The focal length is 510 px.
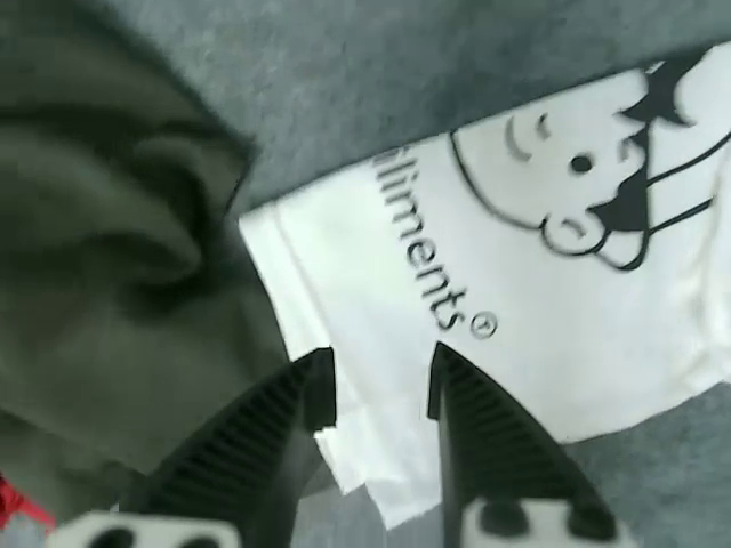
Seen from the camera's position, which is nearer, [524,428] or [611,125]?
[524,428]

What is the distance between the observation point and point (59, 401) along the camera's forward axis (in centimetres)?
18.4

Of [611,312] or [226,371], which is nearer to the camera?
[226,371]

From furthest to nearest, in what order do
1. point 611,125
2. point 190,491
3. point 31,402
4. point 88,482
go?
point 611,125
point 88,482
point 31,402
point 190,491

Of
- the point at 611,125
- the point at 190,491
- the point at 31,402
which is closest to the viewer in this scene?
the point at 190,491

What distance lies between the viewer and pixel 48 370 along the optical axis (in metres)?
0.184

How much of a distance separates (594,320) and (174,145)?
0.201 m

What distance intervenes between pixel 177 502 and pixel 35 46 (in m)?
0.199

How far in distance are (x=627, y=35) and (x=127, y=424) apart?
0.256 m

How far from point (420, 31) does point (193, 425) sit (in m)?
0.189

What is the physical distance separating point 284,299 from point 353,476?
0.086 meters

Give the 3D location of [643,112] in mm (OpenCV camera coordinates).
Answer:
(121, -71, 224)

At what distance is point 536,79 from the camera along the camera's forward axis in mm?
225

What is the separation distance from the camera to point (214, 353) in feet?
0.649

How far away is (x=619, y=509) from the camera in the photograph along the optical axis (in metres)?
0.250

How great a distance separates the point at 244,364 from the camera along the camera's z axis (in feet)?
0.678

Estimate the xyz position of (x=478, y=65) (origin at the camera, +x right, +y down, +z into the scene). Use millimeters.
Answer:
(50, -91, 225)

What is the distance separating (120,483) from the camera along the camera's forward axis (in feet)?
0.690

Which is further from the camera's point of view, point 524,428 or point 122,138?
point 122,138

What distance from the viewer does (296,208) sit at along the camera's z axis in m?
0.232

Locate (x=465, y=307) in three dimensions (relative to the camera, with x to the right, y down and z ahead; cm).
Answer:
(4.8, 1.5, 24.0)

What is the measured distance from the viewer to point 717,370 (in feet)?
0.780

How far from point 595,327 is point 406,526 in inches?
5.27
